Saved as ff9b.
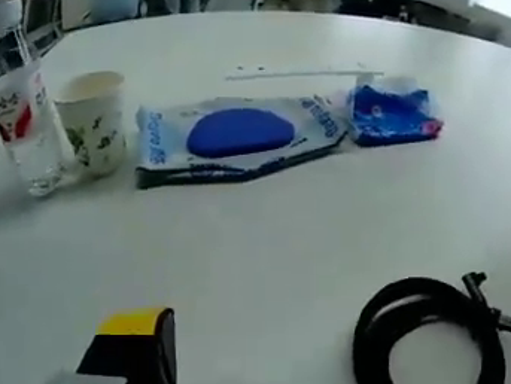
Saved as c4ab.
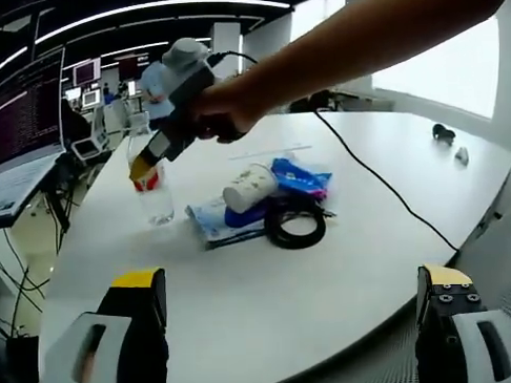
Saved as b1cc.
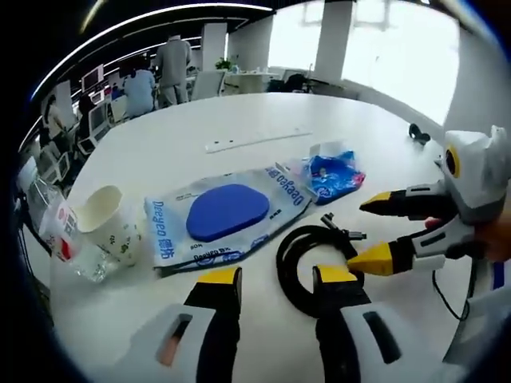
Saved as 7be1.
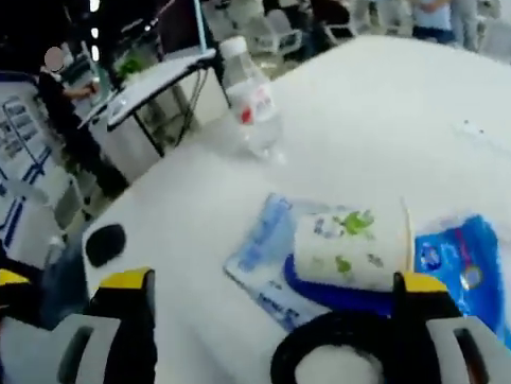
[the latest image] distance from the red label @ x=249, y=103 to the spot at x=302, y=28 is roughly 2823 mm
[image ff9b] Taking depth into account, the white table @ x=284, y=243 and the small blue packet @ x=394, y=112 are 244 mm apart.
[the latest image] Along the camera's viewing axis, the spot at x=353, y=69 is 475 mm out.
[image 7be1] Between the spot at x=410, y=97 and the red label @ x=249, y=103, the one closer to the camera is the red label @ x=249, y=103.
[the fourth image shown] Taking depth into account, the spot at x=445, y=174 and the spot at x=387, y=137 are 106 mm apart.
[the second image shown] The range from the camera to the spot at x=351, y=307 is 227 mm.
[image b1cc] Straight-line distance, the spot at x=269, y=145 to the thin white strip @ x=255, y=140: 37 mm.
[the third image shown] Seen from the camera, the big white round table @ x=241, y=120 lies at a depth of 481 mm.
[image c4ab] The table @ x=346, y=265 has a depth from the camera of 289 mm.
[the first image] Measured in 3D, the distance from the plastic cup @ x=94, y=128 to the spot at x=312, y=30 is 673 mm.
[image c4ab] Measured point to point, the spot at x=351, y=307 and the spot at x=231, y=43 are 6261 mm apart.
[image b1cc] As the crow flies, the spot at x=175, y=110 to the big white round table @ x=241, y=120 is 378 mm.
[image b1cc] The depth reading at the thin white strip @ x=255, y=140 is 380 mm.
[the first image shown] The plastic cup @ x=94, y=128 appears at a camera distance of 248 mm.
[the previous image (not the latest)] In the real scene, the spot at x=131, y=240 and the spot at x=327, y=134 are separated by 511 mm, point to point.
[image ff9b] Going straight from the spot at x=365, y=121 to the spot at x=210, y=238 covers 227 mm.
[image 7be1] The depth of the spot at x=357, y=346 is 131 mm.
